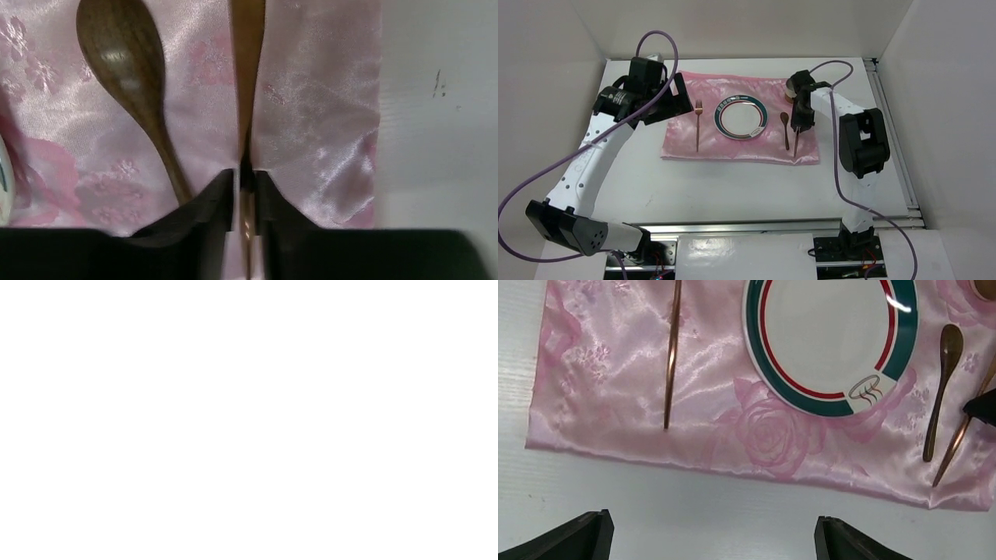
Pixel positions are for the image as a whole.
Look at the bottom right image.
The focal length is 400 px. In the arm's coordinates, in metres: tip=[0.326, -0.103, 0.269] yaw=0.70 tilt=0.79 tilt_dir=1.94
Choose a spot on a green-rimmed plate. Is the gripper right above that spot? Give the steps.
Green-rimmed plate: pixel (830, 318)
Spot straight below the gripper: (642, 460)
Gap right in the image ≈ 0.196 m
Gap up in the image ≈ 0.145 m
Image right, in the arm's axes = (cos(yaw), sin(yaw)) = (cos(0.70), sin(0.70)) = (0.765, 0.644)
Image up, in the arm's axes = (-sin(yaw), cos(yaw)) = (-0.644, 0.765)
Move = gap right × image right + gap up × image up = 0.196 × (0.765, 0.644) + 0.145 × (-0.644, 0.765) = (0.057, 0.237) m
Target = tip + move = (0.326, -0.103) + (0.057, 0.237) = (0.383, 0.134) m
Length of the move = √(0.057² + 0.237²) = 0.244 m
Lined up (within 0.02 m)? 0.244 ≥ 0.02, so no
